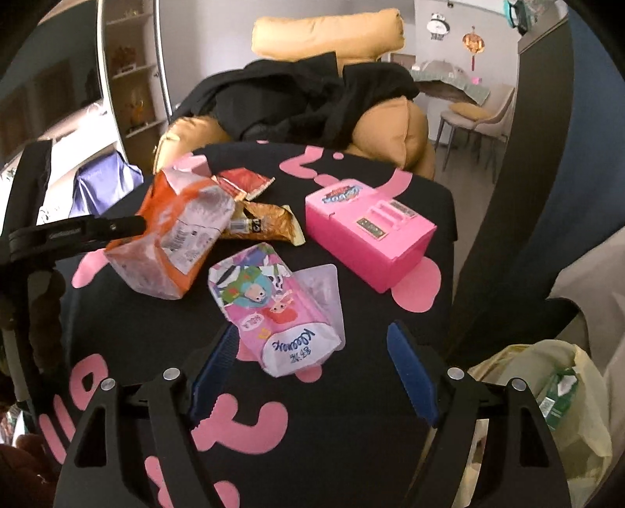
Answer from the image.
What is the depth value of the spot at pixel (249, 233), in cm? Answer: 23.4cm
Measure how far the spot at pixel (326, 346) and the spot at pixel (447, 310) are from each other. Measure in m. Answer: 0.120m
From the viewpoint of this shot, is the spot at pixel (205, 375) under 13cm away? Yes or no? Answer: Yes
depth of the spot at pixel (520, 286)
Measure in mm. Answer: 287mm
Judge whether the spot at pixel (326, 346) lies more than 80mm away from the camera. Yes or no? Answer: Yes
